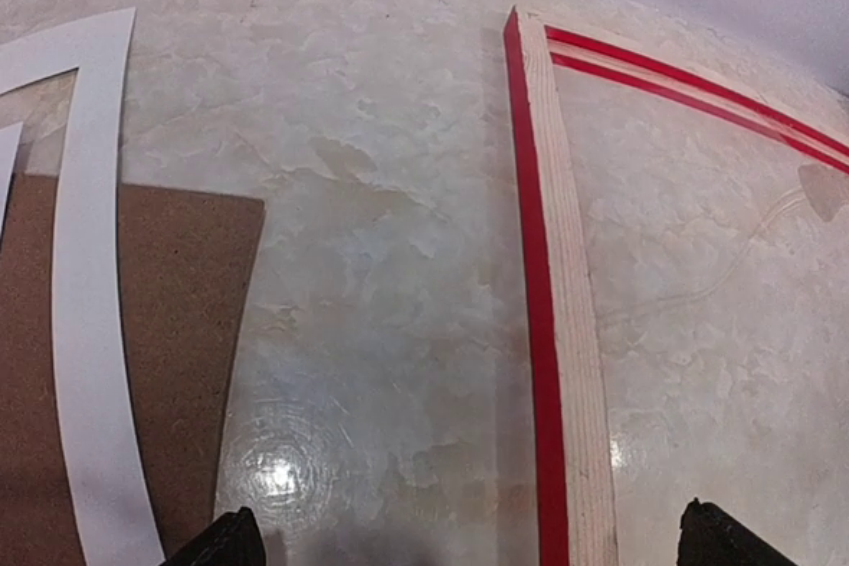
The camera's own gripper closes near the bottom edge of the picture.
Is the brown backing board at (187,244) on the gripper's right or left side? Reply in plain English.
In the photo, the brown backing board at (187,244) is found to the left of the gripper.
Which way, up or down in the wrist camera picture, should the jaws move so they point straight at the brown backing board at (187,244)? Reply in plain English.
To face the brown backing board at (187,244) head-on, the arm should shift in its camera frame up.
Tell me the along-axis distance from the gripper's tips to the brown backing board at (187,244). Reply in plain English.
Ignoring sideways offset, the brown backing board at (187,244) is ahead of the fingertips along the gripper's pointing direction by 8.0 cm.
